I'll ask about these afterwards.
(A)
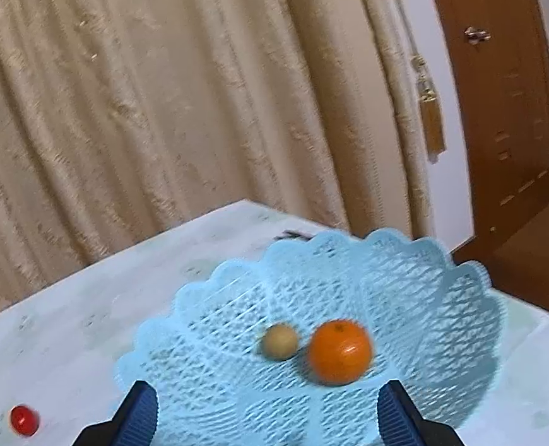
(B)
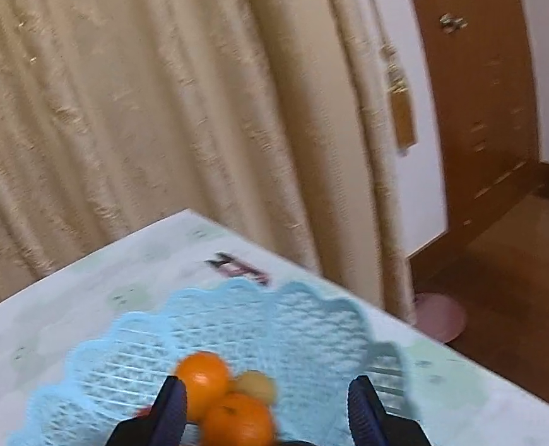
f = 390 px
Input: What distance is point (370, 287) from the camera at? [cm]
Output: 102.4
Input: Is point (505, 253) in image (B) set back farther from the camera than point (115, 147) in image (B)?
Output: Yes.
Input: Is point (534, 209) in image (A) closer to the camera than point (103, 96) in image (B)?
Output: No.
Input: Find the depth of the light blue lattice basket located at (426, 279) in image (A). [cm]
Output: 23.2
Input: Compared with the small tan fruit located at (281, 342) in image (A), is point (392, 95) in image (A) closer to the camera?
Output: No.
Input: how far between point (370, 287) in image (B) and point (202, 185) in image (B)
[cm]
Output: 53.1
